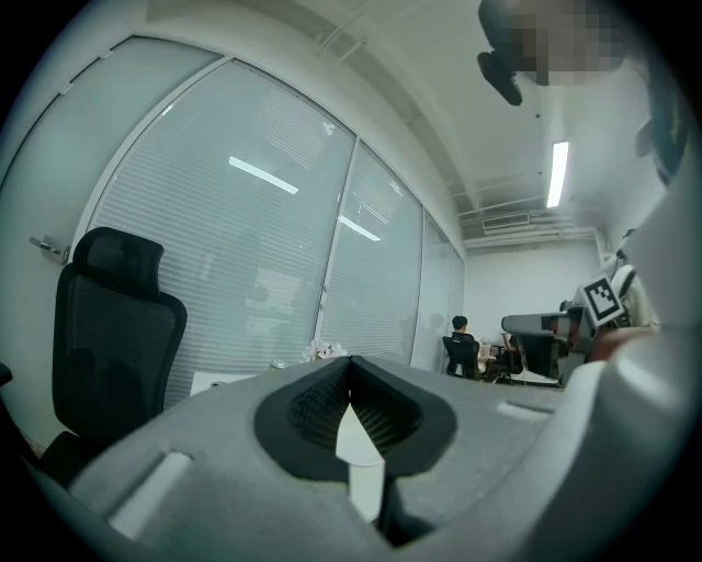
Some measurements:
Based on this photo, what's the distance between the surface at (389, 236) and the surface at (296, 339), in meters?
Approximately 0.985 metres
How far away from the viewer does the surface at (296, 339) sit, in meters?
Approximately 0.733 metres
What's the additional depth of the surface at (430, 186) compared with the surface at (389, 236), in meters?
Approximately 0.745 metres
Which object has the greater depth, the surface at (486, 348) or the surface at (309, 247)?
The surface at (486, 348)
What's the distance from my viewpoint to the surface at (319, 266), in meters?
Approximately 0.836 metres
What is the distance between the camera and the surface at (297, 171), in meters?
Approximately 0.751 metres
